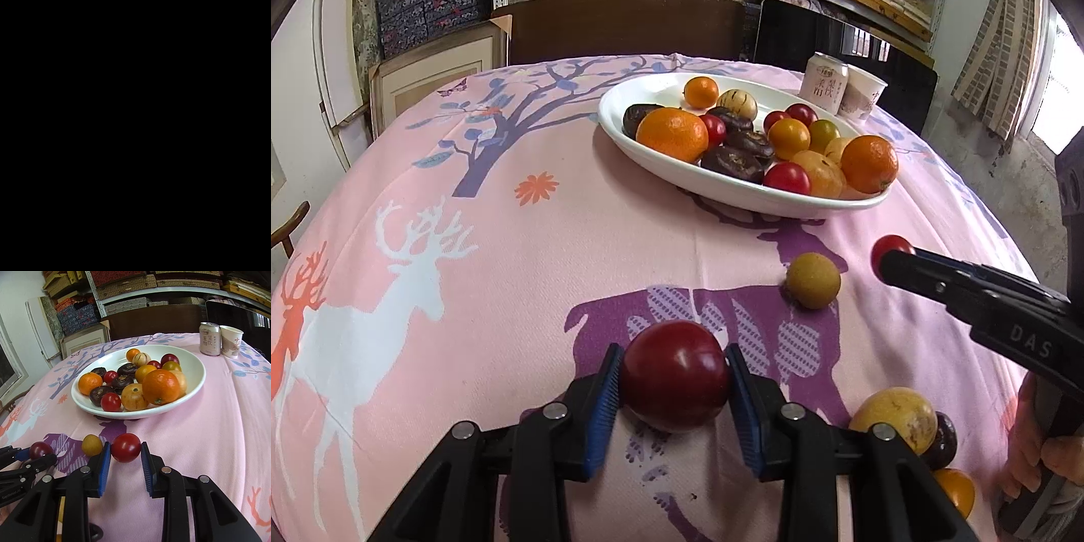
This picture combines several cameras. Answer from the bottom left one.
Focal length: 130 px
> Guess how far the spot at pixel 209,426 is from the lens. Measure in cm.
Its depth is about 14.9 centimetres.
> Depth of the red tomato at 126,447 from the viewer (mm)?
I'd estimate 111 millimetres.
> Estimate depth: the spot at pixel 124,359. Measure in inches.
12.6 inches, roughly.
